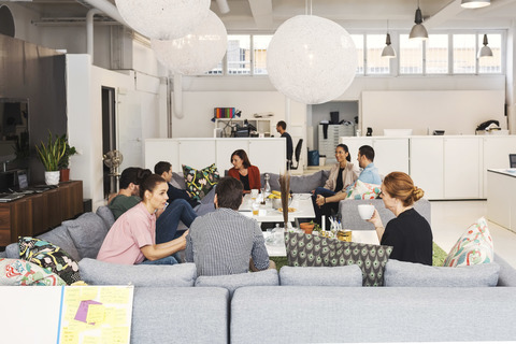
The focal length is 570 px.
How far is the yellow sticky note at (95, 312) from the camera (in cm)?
233.2
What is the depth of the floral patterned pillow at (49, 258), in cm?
301.2
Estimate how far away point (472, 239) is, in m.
3.318
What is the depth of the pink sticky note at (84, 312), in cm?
233.0
